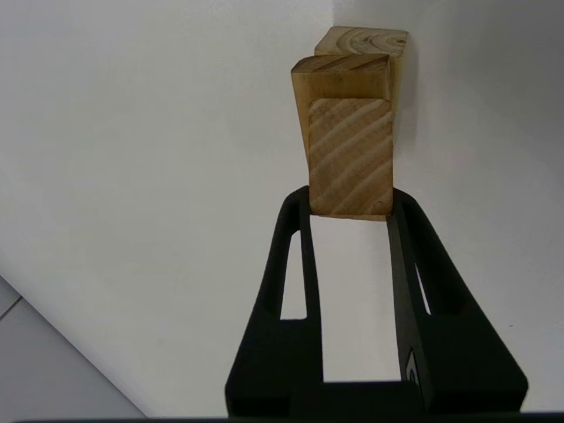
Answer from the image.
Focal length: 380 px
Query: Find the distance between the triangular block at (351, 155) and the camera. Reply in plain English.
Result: The camera is separated from the triangular block at (351, 155) by 10.4 centimetres.
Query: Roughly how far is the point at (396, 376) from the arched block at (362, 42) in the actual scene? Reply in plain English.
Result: The 3D distance between the point at (396, 376) and the arched block at (362, 42) comes to 27.2 centimetres.
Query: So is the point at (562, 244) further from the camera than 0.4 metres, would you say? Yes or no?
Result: no
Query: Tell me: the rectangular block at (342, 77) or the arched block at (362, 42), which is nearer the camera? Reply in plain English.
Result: The rectangular block at (342, 77) and the arched block at (362, 42) differ in depth, and the closer of them is the rectangular block.
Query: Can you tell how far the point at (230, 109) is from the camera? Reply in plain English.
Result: The distance between the lens and the point at (230, 109) is 18.5 centimetres.
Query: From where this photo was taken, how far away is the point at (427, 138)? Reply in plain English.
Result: Measured from the camera, the point at (427, 138) is 16.0 centimetres away.
